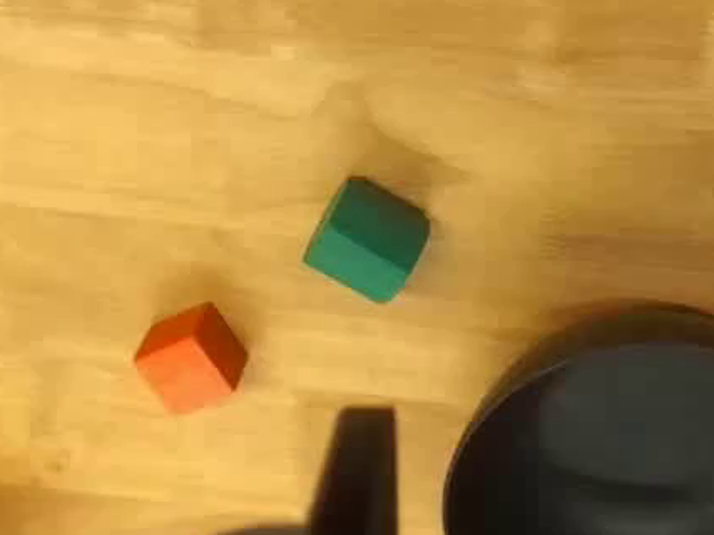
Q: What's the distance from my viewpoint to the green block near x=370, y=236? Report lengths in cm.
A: 47.7
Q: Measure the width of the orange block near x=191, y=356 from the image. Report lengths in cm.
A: 4.1
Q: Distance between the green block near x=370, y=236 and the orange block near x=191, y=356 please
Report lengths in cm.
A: 10.1
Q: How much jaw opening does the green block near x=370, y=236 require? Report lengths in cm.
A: 4.0
